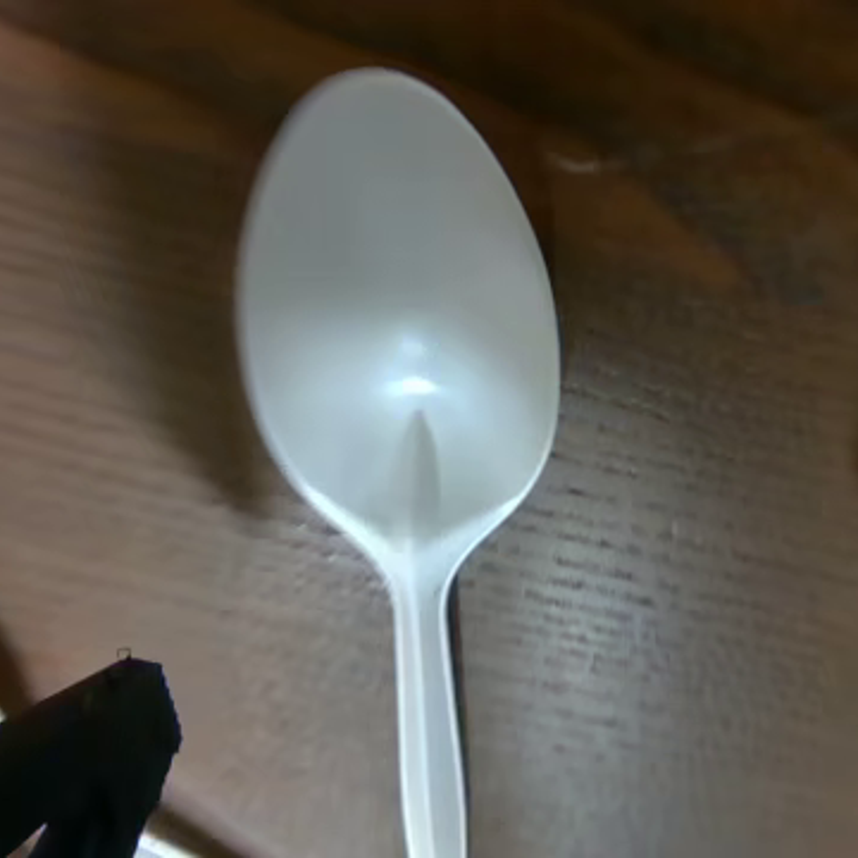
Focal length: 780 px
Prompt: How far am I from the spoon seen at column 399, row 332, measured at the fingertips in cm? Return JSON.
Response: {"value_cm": 4.8}

